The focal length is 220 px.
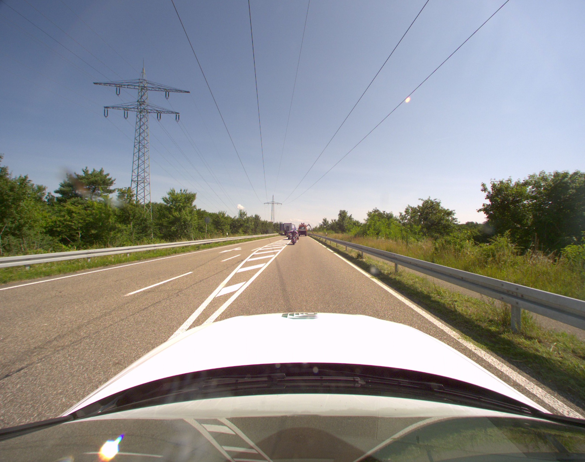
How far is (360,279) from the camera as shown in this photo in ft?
22.0

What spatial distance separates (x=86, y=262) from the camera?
906 centimetres

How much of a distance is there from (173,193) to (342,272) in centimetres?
2215

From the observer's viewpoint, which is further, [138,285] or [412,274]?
[412,274]

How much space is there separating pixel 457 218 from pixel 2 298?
31232 mm

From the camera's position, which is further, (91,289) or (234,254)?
(234,254)

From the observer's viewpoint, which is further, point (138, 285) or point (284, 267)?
point (284, 267)

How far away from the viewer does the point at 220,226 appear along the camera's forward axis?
42.0 metres

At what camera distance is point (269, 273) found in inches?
308

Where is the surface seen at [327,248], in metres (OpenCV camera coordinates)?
(2.62, 1.53, 18.57)

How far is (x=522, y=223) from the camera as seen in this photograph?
15.8m

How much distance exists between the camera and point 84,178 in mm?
34410

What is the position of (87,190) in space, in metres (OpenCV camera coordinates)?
(-33.15, -6.20, 34.62)

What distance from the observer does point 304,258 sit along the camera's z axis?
11.9 metres

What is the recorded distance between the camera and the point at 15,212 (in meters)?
12.3

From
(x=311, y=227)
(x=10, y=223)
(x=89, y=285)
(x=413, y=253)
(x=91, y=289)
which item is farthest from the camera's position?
(x=311, y=227)

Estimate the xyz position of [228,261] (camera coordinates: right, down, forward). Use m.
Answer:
(-3.46, 1.58, 11.09)

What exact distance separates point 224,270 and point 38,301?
4.75 meters

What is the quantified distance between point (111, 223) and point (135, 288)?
19116mm

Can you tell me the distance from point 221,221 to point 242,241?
46.2ft

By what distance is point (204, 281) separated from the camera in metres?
6.63

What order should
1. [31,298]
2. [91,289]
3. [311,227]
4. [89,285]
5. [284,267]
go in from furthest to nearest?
[311,227] > [284,267] > [89,285] > [91,289] > [31,298]

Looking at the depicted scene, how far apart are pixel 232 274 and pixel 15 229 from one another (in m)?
14.6
